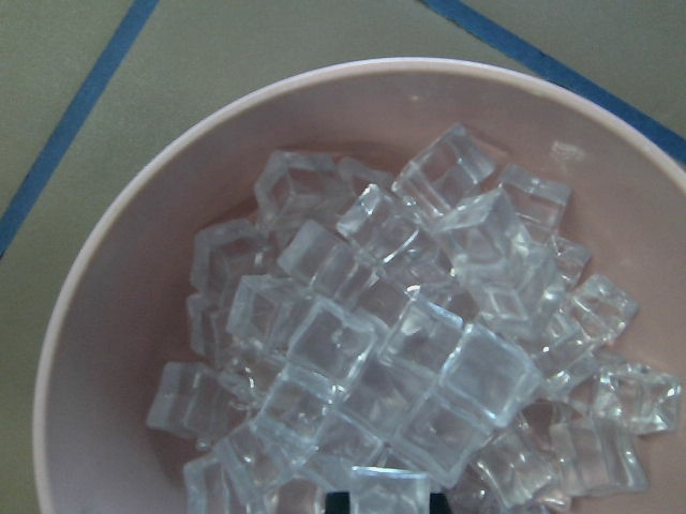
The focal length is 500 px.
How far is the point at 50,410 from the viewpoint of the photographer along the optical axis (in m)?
0.135

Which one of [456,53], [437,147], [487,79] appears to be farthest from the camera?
[456,53]

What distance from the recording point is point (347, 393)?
0.168m

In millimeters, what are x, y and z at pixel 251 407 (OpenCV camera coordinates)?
(-34, 55, 179)

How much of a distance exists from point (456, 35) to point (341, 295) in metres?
0.138

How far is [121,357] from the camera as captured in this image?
16.2 centimetres

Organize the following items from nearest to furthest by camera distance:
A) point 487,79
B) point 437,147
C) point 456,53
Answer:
point 487,79
point 437,147
point 456,53

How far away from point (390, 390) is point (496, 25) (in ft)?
0.560

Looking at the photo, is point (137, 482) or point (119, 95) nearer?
point (137, 482)

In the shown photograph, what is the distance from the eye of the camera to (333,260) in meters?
0.170

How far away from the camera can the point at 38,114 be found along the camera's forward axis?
234mm

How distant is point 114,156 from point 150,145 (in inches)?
0.72

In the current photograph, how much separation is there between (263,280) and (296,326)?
0.020 metres

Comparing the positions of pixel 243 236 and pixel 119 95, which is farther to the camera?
pixel 119 95

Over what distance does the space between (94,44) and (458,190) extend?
18.8 centimetres

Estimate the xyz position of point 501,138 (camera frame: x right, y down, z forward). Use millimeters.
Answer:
(50, -37, 157)

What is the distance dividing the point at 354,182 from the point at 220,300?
0.065 meters

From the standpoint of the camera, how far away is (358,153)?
17.3cm

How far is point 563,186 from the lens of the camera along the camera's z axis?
0.536 ft

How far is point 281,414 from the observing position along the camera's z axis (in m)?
0.168

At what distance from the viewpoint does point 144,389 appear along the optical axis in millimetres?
175

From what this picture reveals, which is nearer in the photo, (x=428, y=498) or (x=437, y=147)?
(x=428, y=498)

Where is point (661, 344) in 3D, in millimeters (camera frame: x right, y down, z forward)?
(108, 30, 167)
